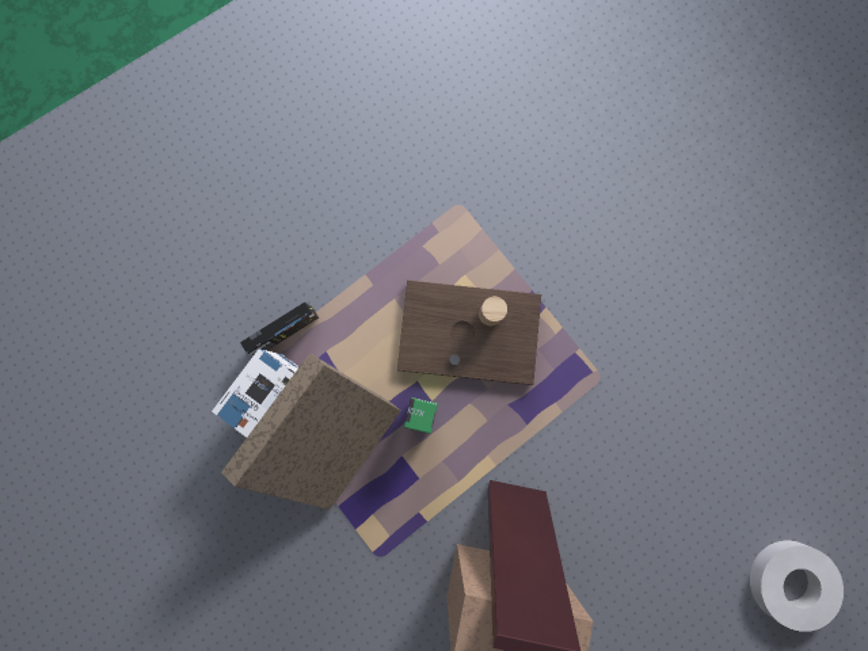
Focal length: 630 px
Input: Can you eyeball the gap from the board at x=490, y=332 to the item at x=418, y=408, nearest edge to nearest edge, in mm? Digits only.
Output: 22
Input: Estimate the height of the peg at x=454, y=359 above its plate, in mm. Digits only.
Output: 6
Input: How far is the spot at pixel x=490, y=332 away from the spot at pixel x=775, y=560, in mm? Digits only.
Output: 306
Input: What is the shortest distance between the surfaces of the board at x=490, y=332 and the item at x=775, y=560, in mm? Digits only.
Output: 244
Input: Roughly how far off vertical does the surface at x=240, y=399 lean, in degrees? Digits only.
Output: 90
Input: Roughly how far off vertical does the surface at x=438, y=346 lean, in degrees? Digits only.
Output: 90
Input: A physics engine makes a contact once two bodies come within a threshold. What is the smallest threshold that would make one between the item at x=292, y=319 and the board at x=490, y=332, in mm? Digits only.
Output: 76
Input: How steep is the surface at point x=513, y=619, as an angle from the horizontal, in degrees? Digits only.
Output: 70
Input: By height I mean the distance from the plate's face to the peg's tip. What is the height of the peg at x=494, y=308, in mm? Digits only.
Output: 36
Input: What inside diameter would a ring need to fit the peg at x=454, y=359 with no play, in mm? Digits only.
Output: 9
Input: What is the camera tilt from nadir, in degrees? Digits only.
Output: 6
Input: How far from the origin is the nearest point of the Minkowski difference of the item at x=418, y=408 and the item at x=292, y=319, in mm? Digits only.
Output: 111
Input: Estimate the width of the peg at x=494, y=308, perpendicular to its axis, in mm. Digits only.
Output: 21
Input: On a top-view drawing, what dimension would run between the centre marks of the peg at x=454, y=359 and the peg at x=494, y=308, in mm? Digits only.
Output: 52
